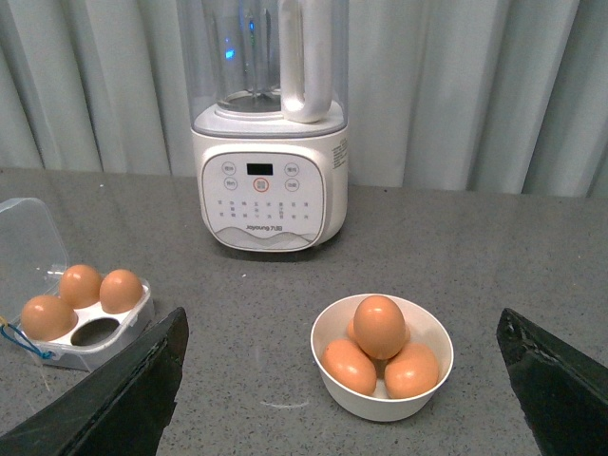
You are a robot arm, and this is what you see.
The white bowl located at <380, 404> sits 8 in from the gripper's fingertips.
